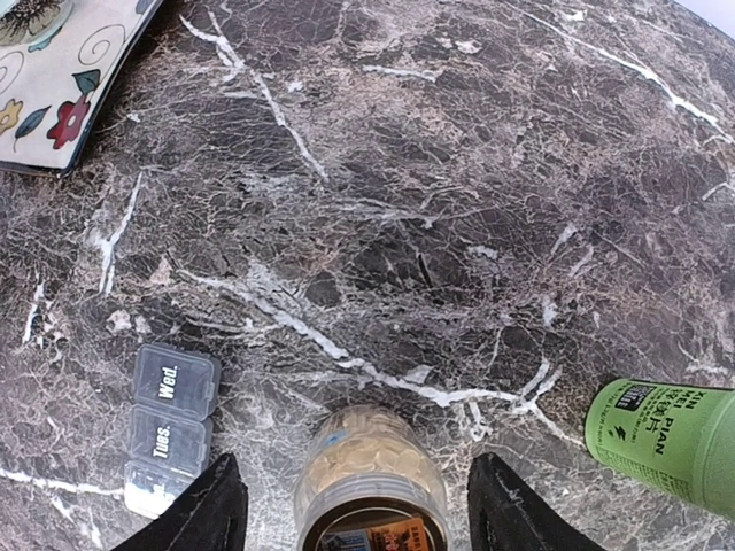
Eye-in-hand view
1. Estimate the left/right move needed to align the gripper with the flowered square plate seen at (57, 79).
Left: 21.0 centimeters.
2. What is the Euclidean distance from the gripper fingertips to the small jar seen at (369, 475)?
0.4 centimeters.
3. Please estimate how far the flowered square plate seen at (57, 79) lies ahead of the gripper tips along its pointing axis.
17.4 centimeters.
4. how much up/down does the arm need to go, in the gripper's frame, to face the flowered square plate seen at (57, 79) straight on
Up: 12.7 centimeters.
